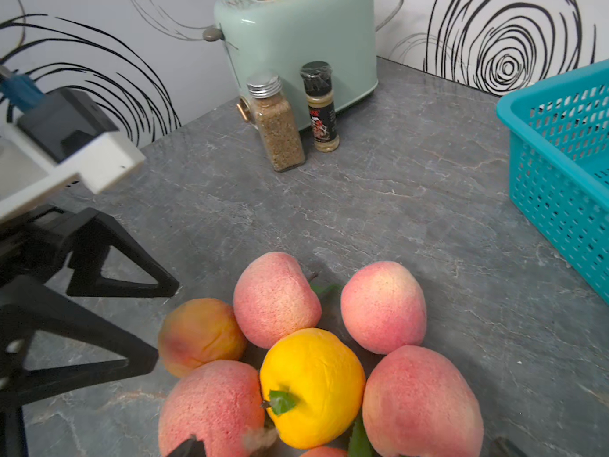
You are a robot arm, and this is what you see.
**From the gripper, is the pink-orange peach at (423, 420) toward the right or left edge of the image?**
Right.

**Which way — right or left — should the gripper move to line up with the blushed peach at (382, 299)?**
Right.

